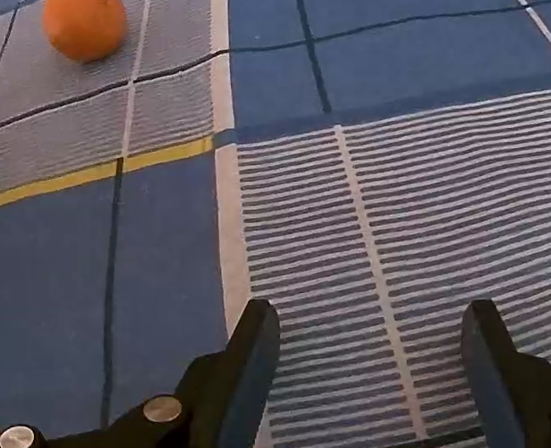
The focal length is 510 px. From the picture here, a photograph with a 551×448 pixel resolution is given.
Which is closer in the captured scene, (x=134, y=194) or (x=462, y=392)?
(x=462, y=392)

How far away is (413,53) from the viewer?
0.584 feet

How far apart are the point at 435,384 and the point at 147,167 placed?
11.7 cm

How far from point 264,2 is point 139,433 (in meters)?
0.192

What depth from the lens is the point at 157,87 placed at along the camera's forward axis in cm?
19.7

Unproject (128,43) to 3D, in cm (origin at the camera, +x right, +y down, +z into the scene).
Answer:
(-7.2, -8.2, 22.2)

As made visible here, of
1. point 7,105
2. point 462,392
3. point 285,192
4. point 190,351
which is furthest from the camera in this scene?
point 7,105

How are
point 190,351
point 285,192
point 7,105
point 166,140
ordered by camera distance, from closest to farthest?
1. point 190,351
2. point 285,192
3. point 166,140
4. point 7,105

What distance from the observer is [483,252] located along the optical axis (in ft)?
0.423

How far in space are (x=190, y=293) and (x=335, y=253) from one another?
0.139ft

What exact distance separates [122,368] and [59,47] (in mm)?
146

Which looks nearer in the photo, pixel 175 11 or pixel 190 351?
pixel 190 351

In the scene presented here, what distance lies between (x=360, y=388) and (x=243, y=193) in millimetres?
70

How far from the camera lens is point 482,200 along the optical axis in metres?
0.138

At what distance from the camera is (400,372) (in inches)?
4.60

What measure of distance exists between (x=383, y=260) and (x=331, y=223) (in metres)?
0.019

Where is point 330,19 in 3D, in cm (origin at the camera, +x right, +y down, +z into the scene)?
(2.1, -8.5, 19.8)

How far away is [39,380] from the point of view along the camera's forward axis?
0.137 meters

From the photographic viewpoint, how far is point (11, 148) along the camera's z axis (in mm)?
199

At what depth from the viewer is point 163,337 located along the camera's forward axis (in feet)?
0.447

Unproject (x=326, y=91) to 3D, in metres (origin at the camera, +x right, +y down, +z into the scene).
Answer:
(0.017, -0.047, 0.176)

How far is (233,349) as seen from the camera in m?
0.101
